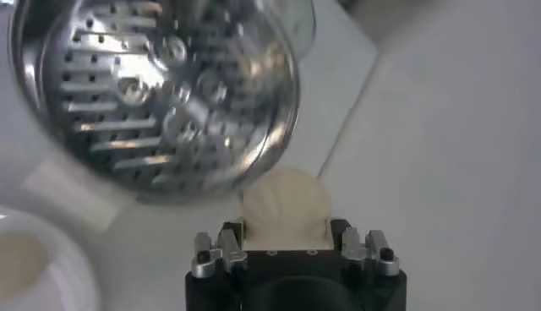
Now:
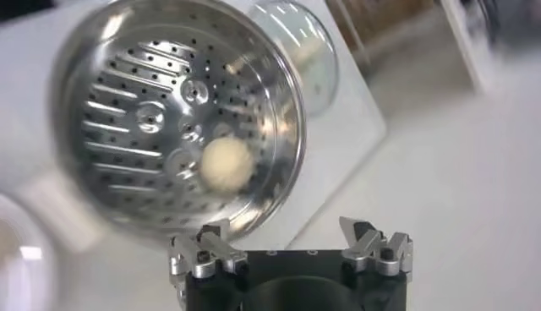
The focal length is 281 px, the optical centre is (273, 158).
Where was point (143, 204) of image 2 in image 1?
[153, 175]
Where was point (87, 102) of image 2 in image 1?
[63, 85]
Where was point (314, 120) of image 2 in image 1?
[303, 58]
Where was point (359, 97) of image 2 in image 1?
[342, 26]
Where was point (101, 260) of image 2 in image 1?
[132, 248]
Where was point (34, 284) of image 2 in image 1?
[77, 283]
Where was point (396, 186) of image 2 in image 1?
[403, 102]
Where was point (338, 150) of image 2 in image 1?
[335, 86]
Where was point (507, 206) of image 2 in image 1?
[524, 79]
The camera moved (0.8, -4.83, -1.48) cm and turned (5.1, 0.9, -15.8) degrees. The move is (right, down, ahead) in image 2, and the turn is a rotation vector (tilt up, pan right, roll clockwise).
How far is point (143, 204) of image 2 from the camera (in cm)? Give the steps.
Match in image 1: (153, 175)
Lens distortion: small
Corrected for the turn = (153, 175) rotated by (-5.1, -0.9, 15.8) degrees = (144, 166)
Parallax in y = 166 − 204 = -38 px
Pixels from centre = 166 − 158 = 8 px
Depth = (focal length × move down − pixels from centre × move ahead) / parallax = (281 × (-4.83) − 8 × (-1.48)) / (-38) = (-1357.23 − (-11.84)) / (-38) = -1345.39 / (-38) = 35.4 cm
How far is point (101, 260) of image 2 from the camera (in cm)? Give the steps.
Match in image 1: (132, 248)
Lens distortion: small
Corrected for the turn = (132, 248) rotated by (-5.1, -0.9, 15.8) degrees = (99, 232)
Parallax in y = 232 − 260 = -28 px
Pixels from centre = 232 − 158 = 74 px
Depth = (focal length × move down − pixels from centre × move ahead) / parallax = (281 × (-4.83) − 74 × (-1.48)) / (-28) = (-1357.23 − (-109.52)) / (-28) = -1247.71 / (-28) = 44.6 cm
